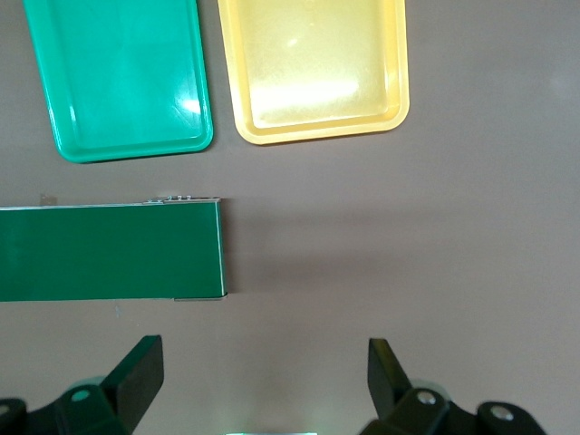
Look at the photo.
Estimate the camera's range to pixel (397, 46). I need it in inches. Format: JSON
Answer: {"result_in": 20.4}
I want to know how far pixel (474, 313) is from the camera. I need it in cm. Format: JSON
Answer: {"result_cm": 61.4}
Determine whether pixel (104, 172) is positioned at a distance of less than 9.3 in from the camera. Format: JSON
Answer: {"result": false}
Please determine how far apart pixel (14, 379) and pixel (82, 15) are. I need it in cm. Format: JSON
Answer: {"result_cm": 66.2}
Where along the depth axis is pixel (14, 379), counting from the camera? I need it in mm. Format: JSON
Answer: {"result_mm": 661}
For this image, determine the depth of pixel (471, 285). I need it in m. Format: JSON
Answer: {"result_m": 0.604}
